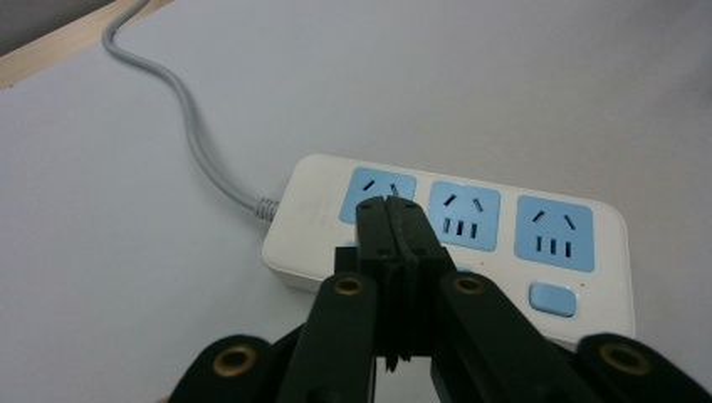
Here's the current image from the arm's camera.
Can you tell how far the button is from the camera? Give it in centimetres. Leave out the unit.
15.4
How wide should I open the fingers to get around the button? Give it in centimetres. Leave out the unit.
1.2
